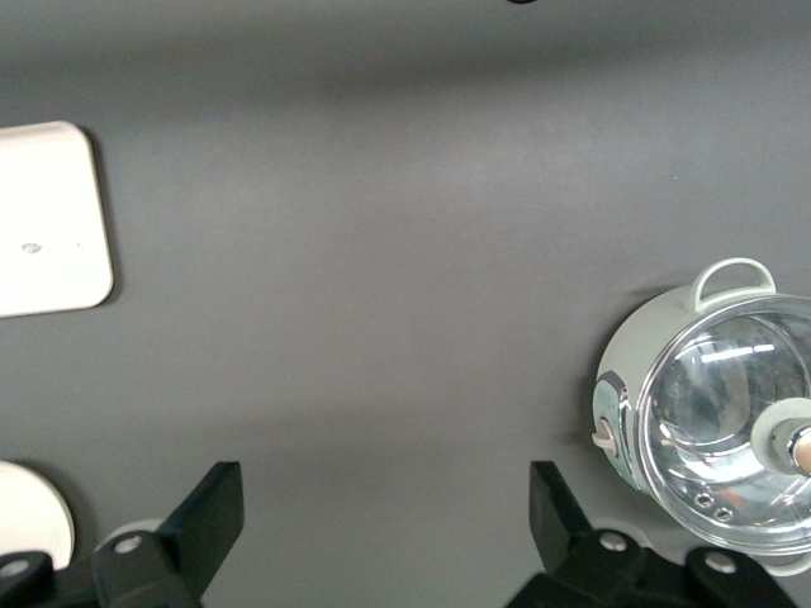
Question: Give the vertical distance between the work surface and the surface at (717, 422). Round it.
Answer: 7 cm

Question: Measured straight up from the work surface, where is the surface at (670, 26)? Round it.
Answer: 0 cm

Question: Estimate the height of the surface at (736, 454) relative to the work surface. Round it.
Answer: 9 cm

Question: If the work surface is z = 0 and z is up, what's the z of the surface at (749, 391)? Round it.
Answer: 8 cm

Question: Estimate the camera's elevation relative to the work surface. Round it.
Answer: 58 cm

